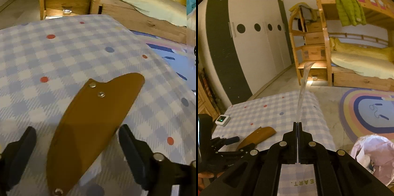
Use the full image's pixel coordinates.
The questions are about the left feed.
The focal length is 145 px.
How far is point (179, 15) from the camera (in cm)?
95.4
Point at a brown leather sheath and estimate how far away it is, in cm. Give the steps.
Location: (91, 134)
Opposite edges: (62, 116), (108, 145)
Apparent size = sqrt((108 - 62)^2 + (145 - 116)^2) = 54 px
Real size: about 4.9 cm
Distance = focal length * real size / apparent size = 145 * 4.9 / 54 = 13.2 cm
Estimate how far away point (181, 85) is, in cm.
18.2
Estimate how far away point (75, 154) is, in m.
0.111
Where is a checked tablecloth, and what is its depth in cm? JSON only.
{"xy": [21, 65], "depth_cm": 17.8}
